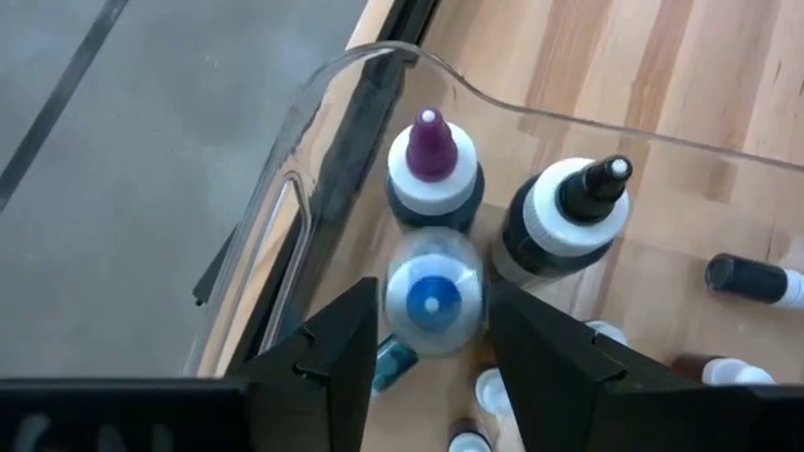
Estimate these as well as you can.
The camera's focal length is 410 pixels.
Interpolating halfway from the bottle at (434, 182) toward the black cap at (593, 187), is the new point to the right or left of where you started?

right

A lid slides in horizontally and hides the bottle at (434, 182) only after hiding the black cap at (593, 187). From which side of the image does it enter: right or left?

right

Moving at the same steady speed straight from the camera, which could the gripper reach first, the white cap at (490, 387) or the black cap at (593, 187)?

the black cap

Does the white cap at (490, 387) fail to be nearer the lens than the black cap at (593, 187)?

yes

Zoomed in at the top of this image and scrolling down, which of the bottle at (434, 182) or the white cap at (490, 387) comes into view first?

the bottle

